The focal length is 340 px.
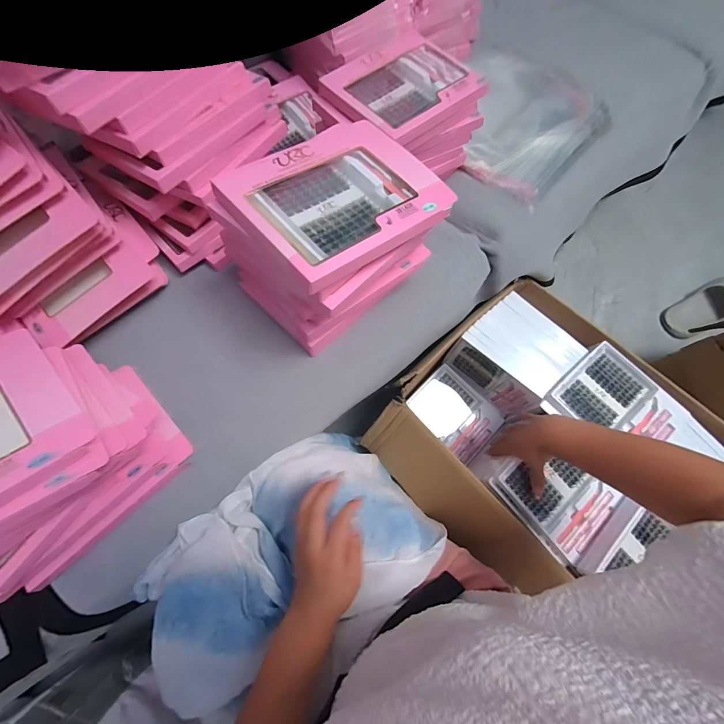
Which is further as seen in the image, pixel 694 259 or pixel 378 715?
pixel 694 259

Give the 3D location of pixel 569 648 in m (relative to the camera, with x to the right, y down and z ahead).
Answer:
(0.134, 0.186, 0.221)

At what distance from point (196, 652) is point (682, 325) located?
133.6 centimetres

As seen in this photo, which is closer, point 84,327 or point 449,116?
point 84,327

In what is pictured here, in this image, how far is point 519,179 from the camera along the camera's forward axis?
1.891ft

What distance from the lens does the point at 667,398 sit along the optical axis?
577mm

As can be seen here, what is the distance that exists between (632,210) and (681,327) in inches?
17.25

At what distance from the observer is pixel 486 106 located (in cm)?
73.8

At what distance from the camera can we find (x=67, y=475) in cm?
31.7

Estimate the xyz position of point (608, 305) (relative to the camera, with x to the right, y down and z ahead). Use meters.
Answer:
(0.749, -0.171, 1.036)

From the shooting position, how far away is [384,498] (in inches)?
19.19

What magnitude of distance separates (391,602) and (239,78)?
67.1cm

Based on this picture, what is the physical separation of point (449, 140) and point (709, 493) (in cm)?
53.9

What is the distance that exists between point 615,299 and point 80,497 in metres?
1.32

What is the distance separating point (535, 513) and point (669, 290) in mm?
941

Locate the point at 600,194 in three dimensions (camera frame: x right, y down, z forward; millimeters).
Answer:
(515, -361, 735)

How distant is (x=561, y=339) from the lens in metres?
0.63

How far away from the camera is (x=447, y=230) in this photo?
1.783ft

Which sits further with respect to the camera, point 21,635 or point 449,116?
point 449,116

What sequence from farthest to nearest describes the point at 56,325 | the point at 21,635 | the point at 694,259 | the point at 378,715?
the point at 694,259 > the point at 56,325 > the point at 21,635 > the point at 378,715

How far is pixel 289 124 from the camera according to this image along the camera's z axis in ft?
2.06

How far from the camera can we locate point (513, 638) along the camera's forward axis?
234 mm

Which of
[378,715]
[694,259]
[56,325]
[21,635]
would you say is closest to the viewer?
[378,715]
